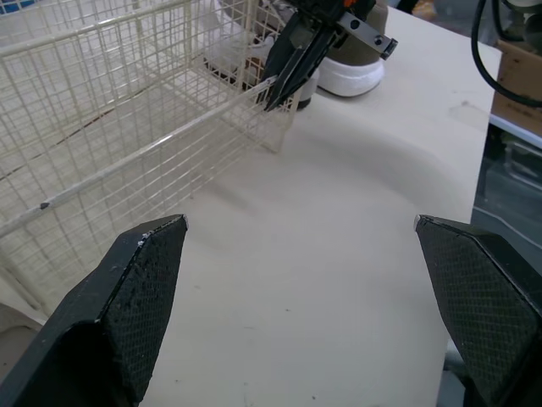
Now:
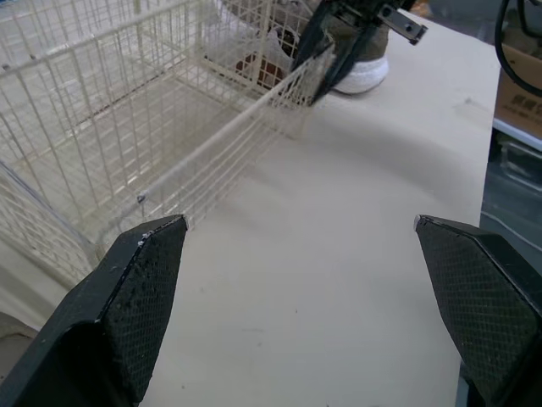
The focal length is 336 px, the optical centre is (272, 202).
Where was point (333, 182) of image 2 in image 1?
[325, 184]
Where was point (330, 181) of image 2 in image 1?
[323, 183]
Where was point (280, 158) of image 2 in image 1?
[275, 161]
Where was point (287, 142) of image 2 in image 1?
[282, 145]
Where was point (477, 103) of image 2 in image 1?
[473, 105]
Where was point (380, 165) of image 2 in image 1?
[373, 168]
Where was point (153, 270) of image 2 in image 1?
on the gripper
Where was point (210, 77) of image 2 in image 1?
[209, 81]
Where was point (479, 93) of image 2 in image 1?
[476, 96]
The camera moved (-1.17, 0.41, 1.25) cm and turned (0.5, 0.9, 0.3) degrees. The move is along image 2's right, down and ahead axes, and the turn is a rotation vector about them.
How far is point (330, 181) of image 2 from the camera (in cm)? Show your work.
Match in image 1: (323, 183)
Lens distortion: small
Without the rotation = (323, 183) rotated by (-0.5, -0.9, -0.3) degrees = (317, 186)
Parallax in x = 317 - 330 = -13 px
Pixels from centre = 317 - 272 = 45 px
Depth = (focal length * move right - pixels from centre * move ahead) / parallax = (336 * (-1.17) - 45 * 1.25) / (-13) = (-393.12 - 56.25) / (-13) = -449.37 / (-13) = 34.6 cm
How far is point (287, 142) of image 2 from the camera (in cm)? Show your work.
Match in image 1: (282, 145)
Lens distortion: small
Without the rotation = (282, 145) rotated by (-0.5, -0.9, -0.3) degrees = (276, 148)
Parallax in x = 276 - 287 = -11 px
Pixels from centre = 276 - 272 = 4 px
Depth = (focal length * move right - pixels from centre * move ahead) / parallax = (336 * (-1.17) - 4 * 1.25) / (-11) = (-393.12 - 5) / (-11) = -398.12 / (-11) = 36.2 cm
